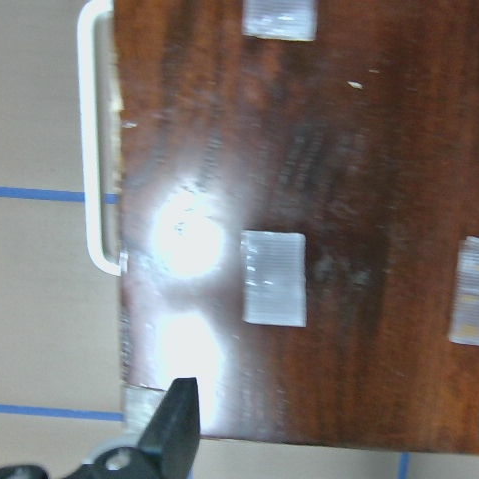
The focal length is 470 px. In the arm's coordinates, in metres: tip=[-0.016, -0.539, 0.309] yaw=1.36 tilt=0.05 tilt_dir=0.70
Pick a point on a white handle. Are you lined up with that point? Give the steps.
White handle: pixel (84, 50)
Where the gripper would land: (315, 269)
Offset right in the image: about -0.143 m
Offset up in the image: about 0.126 m
Image right, in the arm's axes = (cos(yaw), sin(yaw)) = (cos(1.36), sin(1.36)) = (0.209, 0.978)
Image up, in the arm's axes = (-sin(yaw), cos(yaw)) = (-0.978, 0.209)
Move = offset right * image right + offset up * image up = -0.143 * (0.209, 0.978) + 0.126 * (-0.978, 0.209) = (-0.153, -0.114) m
Goal = tip + move = (-0.016, -0.539) + (-0.153, -0.114) = (-0.169, -0.653) m
Length of the move = sqrt((-0.153)^2 + (-0.114)^2) = 0.191 m
Lined up (within 0.02 m)? 0.191 >= 0.02, so no
